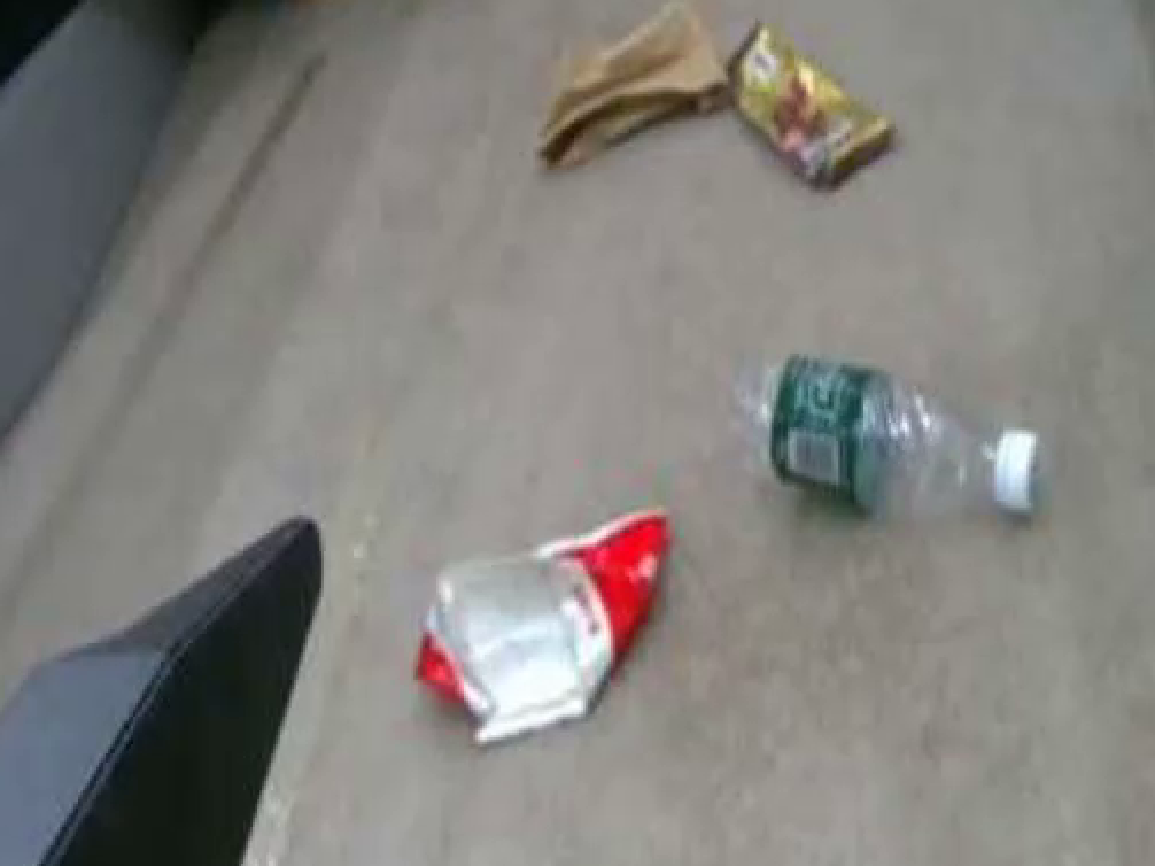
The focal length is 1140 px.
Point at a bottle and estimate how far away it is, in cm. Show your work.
Location: (882, 435)
Endpoints: (741, 392), (1037, 505)
Size in pixels = sqrt((1037 - 741)^2 + (505 - 392)^2) = 317 px
True size ≈ 17.6 cm
Distance = focal length * true size / size in pixels = 1140 * 17.6 / 317 = 63.3 cm
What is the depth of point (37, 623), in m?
0.910
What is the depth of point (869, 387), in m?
0.647
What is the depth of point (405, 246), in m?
1.099
